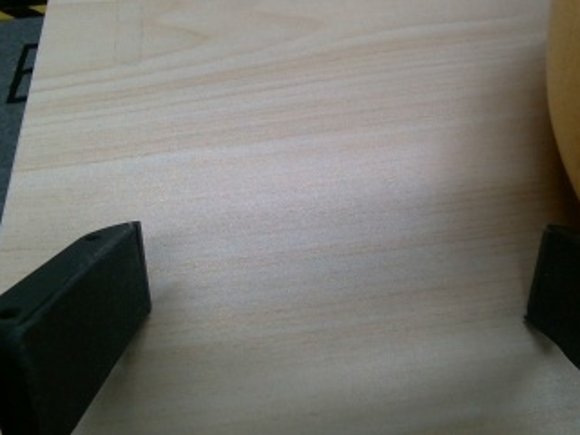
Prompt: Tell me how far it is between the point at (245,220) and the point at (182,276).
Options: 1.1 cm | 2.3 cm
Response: 2.3 cm

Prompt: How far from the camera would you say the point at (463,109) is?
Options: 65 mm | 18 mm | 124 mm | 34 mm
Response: 124 mm

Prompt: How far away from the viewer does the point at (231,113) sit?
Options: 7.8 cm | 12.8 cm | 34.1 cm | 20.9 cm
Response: 12.8 cm

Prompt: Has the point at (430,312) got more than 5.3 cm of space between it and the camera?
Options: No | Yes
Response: Yes

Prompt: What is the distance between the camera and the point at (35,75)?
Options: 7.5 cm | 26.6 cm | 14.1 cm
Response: 14.1 cm

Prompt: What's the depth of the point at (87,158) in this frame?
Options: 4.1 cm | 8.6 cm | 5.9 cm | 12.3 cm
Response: 12.3 cm

